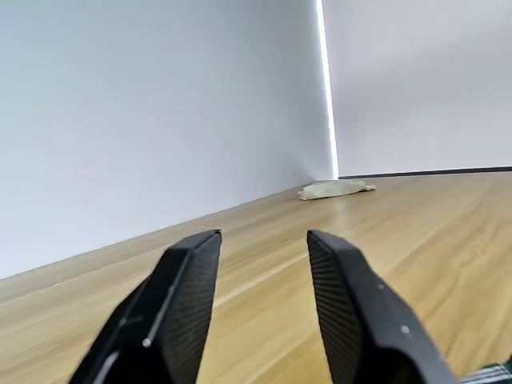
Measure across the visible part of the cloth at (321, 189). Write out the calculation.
Real size ≈ 20.4 cm
Opposite edges: (298, 192), (365, 184)
Apparent size = √((365 − 298)² + (192 − 184)²) = 67 px
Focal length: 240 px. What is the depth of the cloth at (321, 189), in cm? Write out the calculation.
Depth = focal length × real size ÷ apparent size = 240 × 20.4 ÷ 67 = 73.1 cm
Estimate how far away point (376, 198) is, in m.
0.61
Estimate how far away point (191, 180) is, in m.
0.67
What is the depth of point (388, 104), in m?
0.89
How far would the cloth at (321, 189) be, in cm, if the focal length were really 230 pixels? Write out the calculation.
Depth = focal length × real size ÷ apparent size = 230 × 20.4 ÷ 67 = 70.0 cm
